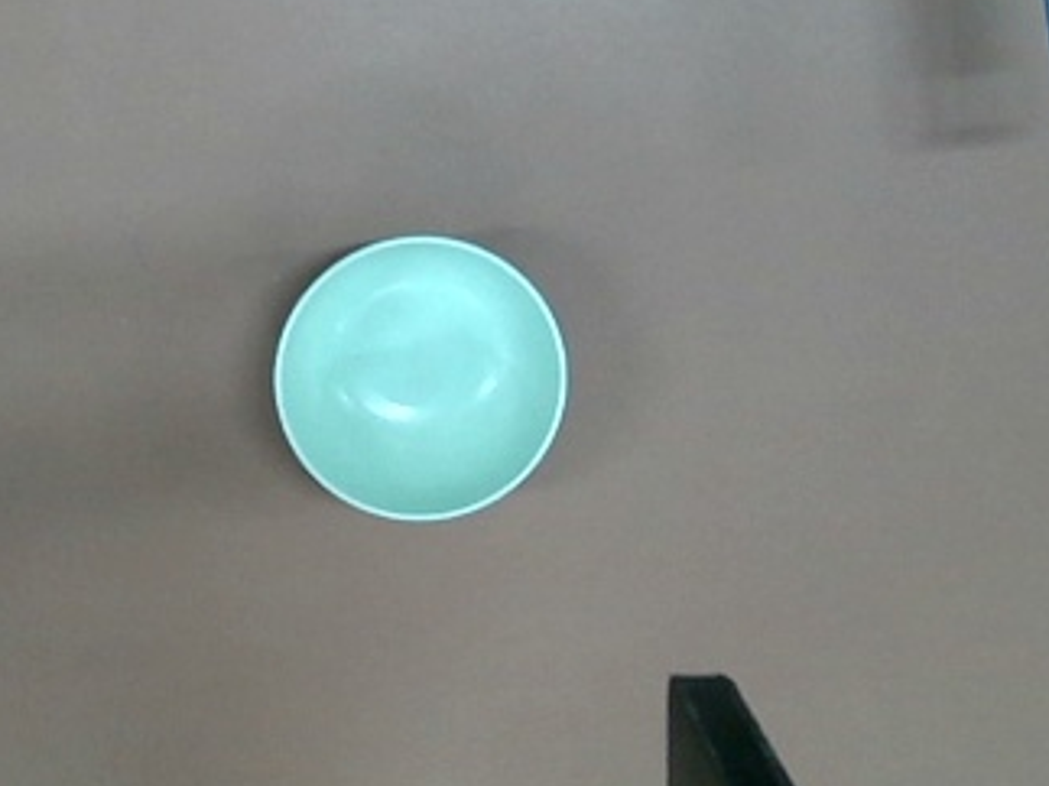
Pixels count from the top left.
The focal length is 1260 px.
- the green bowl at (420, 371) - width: 137 mm
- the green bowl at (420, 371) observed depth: 622 mm
